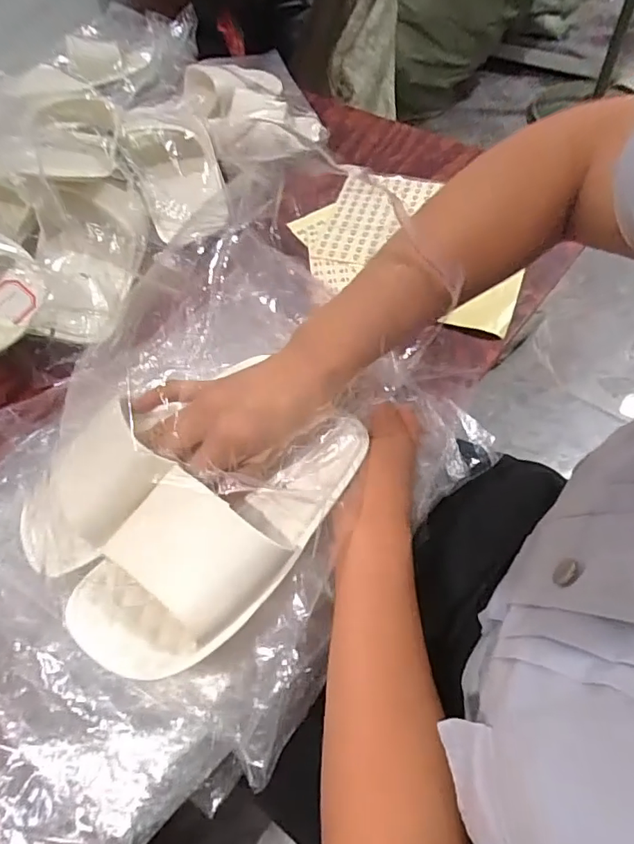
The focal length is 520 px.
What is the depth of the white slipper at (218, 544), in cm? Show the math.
Edge pixels: (342, 419), (118, 676)
True size across the view ≈ 22.1 cm
Size in the image = sqrt((342 - 118)^2 + (676 - 419)^2) = 341 px
Depth = focal length * true size / size in the image = 520 * 22.1 / 341 = 33.7 cm
